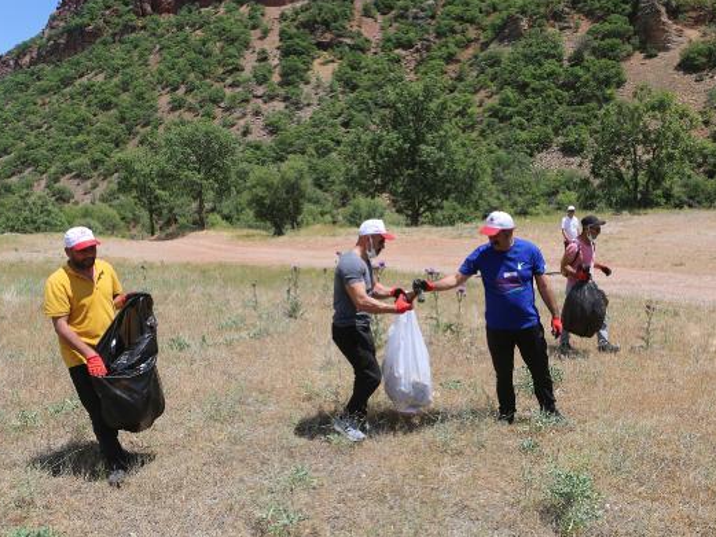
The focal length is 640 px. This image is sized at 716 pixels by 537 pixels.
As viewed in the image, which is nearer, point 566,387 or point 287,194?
point 566,387

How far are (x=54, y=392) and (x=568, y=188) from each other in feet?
104

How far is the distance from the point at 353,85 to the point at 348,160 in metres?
29.1

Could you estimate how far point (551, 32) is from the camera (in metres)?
49.2

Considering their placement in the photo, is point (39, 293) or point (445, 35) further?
point (445, 35)

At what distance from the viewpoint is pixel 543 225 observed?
73.5 feet

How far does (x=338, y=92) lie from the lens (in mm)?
56567

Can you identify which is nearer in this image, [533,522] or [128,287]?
[533,522]

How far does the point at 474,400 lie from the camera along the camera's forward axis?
18.8 feet

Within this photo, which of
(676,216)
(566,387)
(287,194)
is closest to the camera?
(566,387)

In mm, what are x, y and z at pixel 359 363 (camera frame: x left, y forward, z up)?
(-11, 4814, -710)

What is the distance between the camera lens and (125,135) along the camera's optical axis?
189 ft

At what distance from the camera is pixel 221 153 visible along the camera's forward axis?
3189 centimetres

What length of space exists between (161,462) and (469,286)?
922cm

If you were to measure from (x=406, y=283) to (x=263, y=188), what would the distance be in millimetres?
16132

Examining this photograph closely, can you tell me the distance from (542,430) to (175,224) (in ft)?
120

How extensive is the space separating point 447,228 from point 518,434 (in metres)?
19.3

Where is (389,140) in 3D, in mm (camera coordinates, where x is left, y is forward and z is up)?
(-1361, 27564, 5485)

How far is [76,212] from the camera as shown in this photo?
39.3m

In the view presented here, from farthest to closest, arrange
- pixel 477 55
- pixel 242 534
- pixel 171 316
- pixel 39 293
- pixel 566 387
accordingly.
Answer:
pixel 477 55 > pixel 39 293 > pixel 171 316 > pixel 566 387 > pixel 242 534

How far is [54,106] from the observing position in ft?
219

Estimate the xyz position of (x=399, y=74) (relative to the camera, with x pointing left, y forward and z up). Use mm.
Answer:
(-3505, 54448, 16434)

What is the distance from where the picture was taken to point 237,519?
381cm
